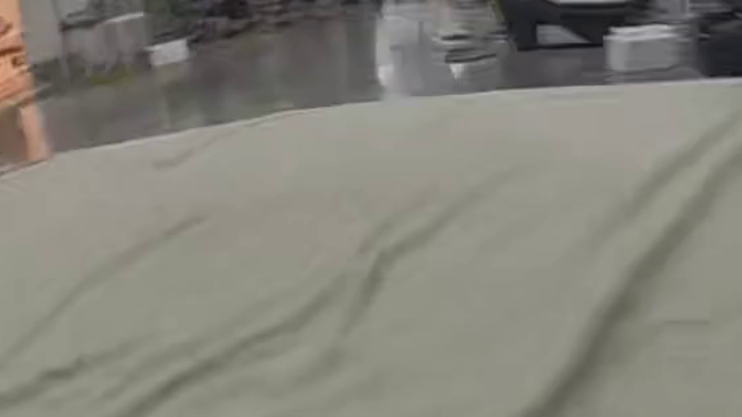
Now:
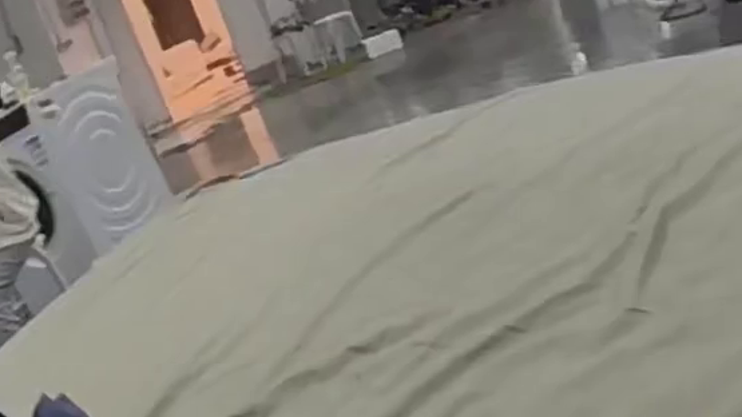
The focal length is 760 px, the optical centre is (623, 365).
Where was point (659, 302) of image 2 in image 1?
[363, 347]
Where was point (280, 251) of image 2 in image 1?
[6, 260]
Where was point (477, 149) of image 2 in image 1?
[221, 170]
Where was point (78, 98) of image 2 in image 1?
out of view
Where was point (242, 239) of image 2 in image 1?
out of view
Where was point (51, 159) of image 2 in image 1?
out of view
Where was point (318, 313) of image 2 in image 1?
[27, 331]
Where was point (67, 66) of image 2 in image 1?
out of view
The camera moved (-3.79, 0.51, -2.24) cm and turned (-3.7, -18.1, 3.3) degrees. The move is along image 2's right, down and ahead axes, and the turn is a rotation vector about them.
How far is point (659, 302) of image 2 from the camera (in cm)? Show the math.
In image 1: (363, 347)
Lens distortion: too large to triangulate
Estimated depth ~ 51.2 cm
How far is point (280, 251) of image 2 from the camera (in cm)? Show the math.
In image 1: (6, 260)
Lens distortion: too large to triangulate
Estimated depth ~ 83.5 cm
